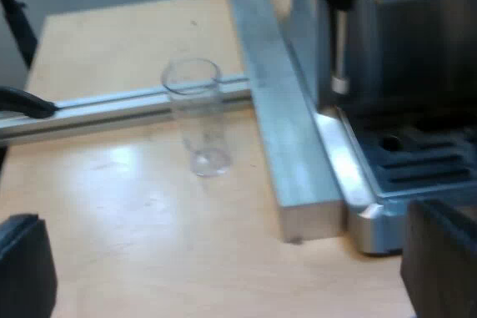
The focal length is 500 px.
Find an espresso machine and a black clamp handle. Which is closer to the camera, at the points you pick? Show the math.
Espresso machine: at (394, 17), depth ≈ 43.0 cm
Black clamp handle: at (18, 101), depth ≈ 56.4 cm
Comparison: 43.0 < 56.4
Answer: espresso machine
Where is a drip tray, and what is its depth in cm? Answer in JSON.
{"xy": [423, 159], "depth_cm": 42.5}
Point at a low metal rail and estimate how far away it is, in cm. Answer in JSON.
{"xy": [93, 113], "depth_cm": 56.5}
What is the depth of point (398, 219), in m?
0.396
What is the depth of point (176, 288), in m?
0.428
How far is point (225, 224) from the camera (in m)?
0.469
